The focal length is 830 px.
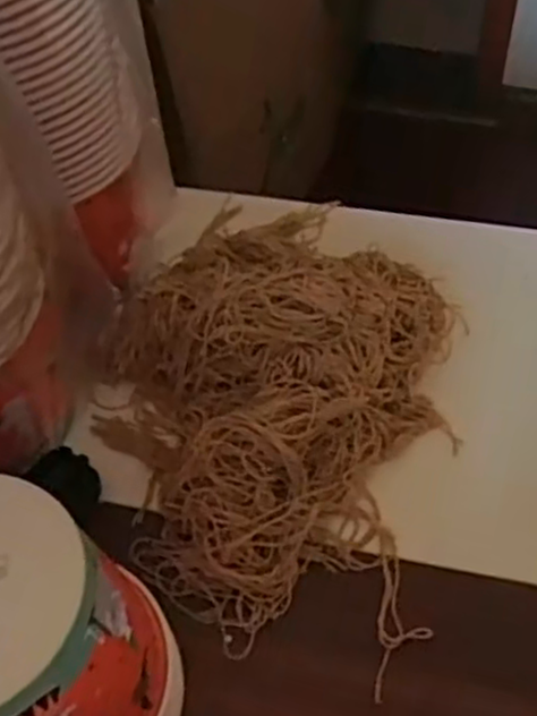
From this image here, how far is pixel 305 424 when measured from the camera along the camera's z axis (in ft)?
1.882

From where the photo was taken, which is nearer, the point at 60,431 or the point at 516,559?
the point at 516,559

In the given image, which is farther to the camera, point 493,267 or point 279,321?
point 493,267

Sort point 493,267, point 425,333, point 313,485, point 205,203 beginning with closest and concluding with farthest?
point 313,485 → point 425,333 → point 493,267 → point 205,203

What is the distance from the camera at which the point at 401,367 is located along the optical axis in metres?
0.639

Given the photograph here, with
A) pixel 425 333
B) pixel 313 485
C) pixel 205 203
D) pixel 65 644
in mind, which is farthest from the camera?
pixel 205 203

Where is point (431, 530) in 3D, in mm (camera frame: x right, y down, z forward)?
(115, 122, 575)

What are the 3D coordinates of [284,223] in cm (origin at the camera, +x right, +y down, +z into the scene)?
(1.5, -11.8, 76.4)

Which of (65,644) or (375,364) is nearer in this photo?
(65,644)

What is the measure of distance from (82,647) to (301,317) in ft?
0.980

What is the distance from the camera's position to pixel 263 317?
1.979 feet

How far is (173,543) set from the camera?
0.576 metres

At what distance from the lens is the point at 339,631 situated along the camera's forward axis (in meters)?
0.532

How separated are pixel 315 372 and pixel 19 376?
0.204m

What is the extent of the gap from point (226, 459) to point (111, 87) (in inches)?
10.42

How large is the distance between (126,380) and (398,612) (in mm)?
286

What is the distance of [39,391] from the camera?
1.919 feet

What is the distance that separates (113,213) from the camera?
2.136 ft

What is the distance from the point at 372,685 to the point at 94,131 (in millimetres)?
417

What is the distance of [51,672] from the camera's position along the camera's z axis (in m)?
0.373

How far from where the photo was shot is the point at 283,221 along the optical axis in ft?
2.530

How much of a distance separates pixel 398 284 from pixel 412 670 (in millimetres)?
304

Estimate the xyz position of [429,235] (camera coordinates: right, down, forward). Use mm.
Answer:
(145, -108, 758)
